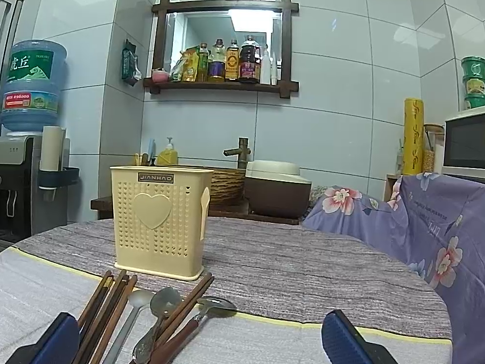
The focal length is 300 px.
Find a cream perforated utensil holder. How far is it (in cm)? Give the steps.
Location: (159, 206)
Edge pixels: (114, 216), (205, 225)
Size in pixels = sqrt((205 - 114)^2 + (225 - 216)^2) = 91 px
Actual size: about 13.4 cm
Distance = focal length * actual size / size in pixels = 300 * 13.4 / 91 = 44.2 cm
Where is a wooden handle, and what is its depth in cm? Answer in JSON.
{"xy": [165, 354], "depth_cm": 23.7}
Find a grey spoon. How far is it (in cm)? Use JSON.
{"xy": [138, 299], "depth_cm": 34.5}
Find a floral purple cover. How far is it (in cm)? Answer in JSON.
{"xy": [453, 246], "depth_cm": 62.0}
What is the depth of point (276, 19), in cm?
124.7
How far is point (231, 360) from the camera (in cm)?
24.7
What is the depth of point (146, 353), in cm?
22.4
